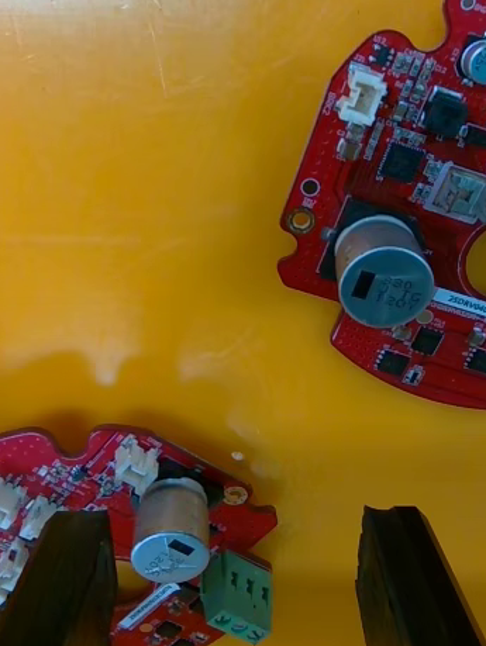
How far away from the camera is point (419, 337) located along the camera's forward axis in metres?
0.116

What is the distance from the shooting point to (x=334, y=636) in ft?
0.527

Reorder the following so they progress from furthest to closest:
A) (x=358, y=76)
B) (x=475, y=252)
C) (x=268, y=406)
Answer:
(x=268, y=406), (x=475, y=252), (x=358, y=76)

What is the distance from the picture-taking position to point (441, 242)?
0.344 ft

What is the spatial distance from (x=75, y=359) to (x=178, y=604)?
0.240 feet

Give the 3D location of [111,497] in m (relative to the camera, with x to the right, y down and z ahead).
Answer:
(-0.030, 0.039, 0.131)

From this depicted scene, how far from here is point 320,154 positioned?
98mm

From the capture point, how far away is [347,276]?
9.3cm

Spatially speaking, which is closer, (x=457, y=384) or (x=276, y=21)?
(x=276, y=21)

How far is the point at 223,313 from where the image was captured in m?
0.120

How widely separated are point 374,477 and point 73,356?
0.076 meters

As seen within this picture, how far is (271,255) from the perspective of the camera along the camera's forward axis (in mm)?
114

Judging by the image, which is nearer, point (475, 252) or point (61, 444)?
point (475, 252)

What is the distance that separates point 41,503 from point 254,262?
0.073 metres

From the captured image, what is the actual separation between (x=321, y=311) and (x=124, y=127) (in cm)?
5.5

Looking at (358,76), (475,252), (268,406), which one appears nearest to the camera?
(358,76)

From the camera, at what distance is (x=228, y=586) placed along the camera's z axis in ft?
0.455

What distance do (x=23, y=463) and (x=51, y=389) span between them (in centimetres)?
1.7

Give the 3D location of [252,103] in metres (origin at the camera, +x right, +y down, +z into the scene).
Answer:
(0.002, -0.042, 0.101)

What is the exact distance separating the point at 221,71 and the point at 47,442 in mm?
86

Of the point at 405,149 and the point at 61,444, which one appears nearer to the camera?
the point at 405,149

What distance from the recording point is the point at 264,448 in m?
0.135

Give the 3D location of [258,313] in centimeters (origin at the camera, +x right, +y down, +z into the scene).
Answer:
(0.3, -0.2, 12.0)
